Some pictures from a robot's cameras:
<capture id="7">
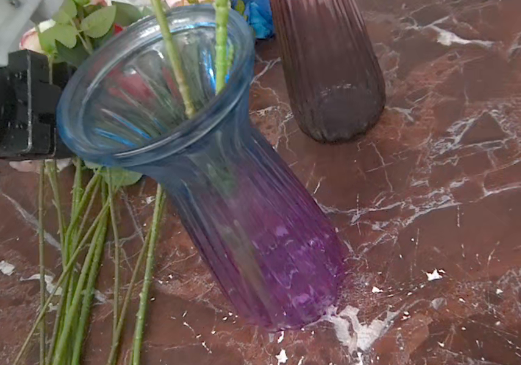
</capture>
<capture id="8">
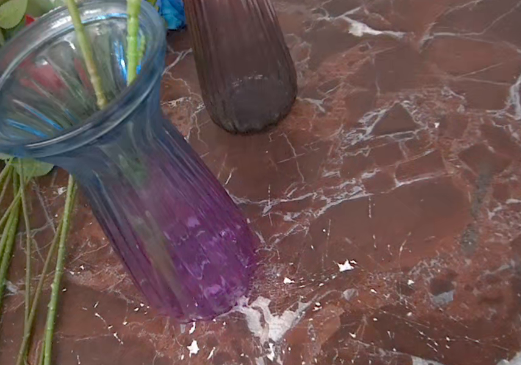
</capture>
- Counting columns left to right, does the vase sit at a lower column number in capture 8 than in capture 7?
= yes
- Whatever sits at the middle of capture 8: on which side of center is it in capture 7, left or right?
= right
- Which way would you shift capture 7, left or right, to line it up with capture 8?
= left
